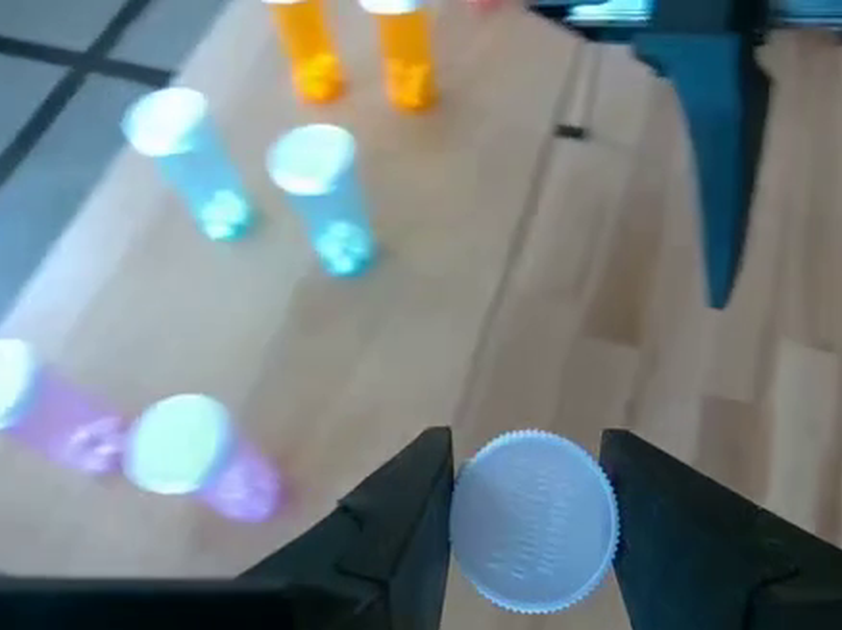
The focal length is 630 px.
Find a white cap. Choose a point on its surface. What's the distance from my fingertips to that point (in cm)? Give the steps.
Where the fingertips would meet: pixel (538, 459), depth: about 11.0 cm
White cap: pixel (535, 508), depth: about 9.3 cm
Ahead = object depth - fingertip depth = 9.3 - 11.0 = -1.7 cm
Right of the fingertips: about -0.2 cm
Down from the fingertips: about 0.4 cm
Distance = sqrt(ahead^2 + right^2 + down^2) = sqrt((-1.7)^2 + (-0.2)^2 + 0.4^2) = 1.8 cm
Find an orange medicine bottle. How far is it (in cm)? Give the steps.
Position in the image: (325, 64)
Opposite edges: (287, 54), (331, 39)
Size in pixels = sqrt((331 - 287)^2 + (54 - 39)^2) = 46 px
True size: about 2.2 cm
Depth = focal length * true size / size in pixels = 630 * 2.2 / 46 = 30.1 cm
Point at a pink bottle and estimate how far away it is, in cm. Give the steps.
Position in the image: (193, 458)
Opposite edges: (194, 494), (223, 408)
Size in pixels = sqrt((223 - 194)^2 + (494 - 408)^2) = 91 px
True size: about 2.4 cm
Depth = focal length * true size / size in pixels = 630 * 2.4 / 91 = 16.6 cm
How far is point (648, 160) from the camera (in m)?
0.477
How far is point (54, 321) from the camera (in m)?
0.257
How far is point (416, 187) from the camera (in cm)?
28.2
